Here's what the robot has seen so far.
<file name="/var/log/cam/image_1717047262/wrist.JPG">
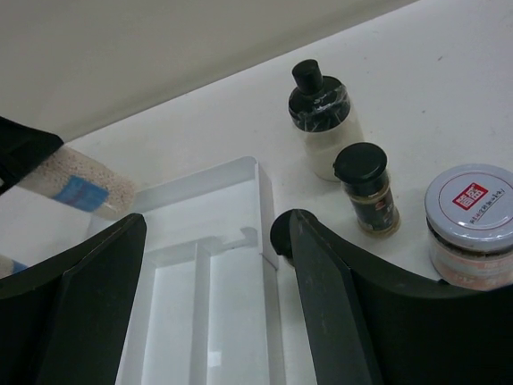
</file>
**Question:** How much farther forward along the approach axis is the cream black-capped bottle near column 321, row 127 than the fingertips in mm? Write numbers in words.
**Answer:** one hundred sixty-eight millimetres

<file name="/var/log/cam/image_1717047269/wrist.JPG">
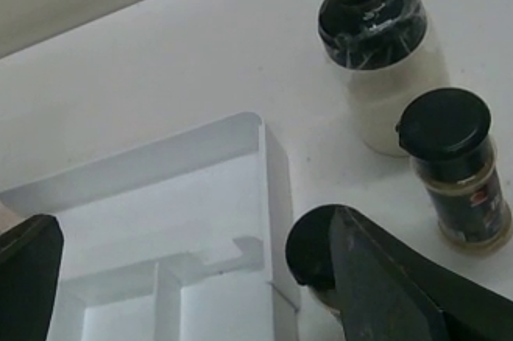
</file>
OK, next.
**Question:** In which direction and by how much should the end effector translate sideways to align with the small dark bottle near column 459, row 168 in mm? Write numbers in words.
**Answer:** one hundred sixteen millimetres right

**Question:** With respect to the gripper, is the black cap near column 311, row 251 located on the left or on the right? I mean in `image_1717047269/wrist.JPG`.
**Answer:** right

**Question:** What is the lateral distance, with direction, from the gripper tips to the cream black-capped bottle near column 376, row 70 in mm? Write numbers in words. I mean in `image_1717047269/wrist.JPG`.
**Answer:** ninety-five millimetres right

